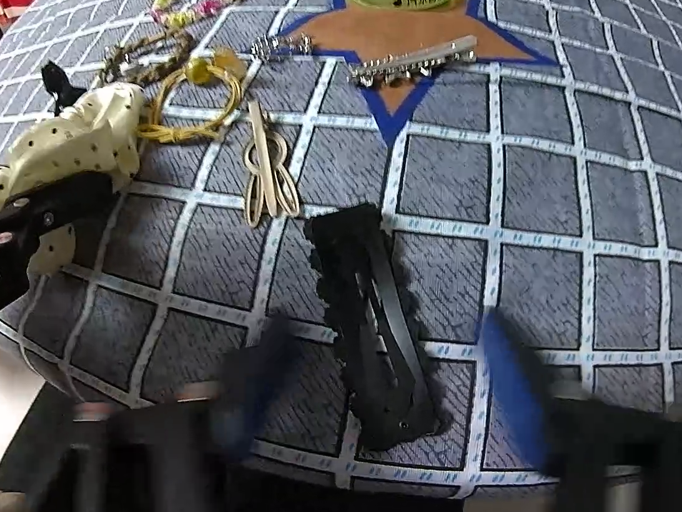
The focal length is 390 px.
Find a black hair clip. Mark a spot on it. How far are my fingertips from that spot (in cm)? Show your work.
Where the fingertips would meet: pixel (387, 326), depth ≈ 12.9 cm
Black hair clip: pixel (392, 404), depth ≈ 11.0 cm
Ahead = object depth - fingertip depth = 11.0 - 12.9 = -1.9 cm
Right of the fingertips ≈ 0.2 cm
Down from the fingertips ≈ 2.1 cm
Distance = √(ahead² + right² + down²) = √((-1.9)² + 0.2² + 2.1²) = 2.8 cm
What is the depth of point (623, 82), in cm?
17.2
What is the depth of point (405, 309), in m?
0.125
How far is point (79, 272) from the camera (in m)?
0.129
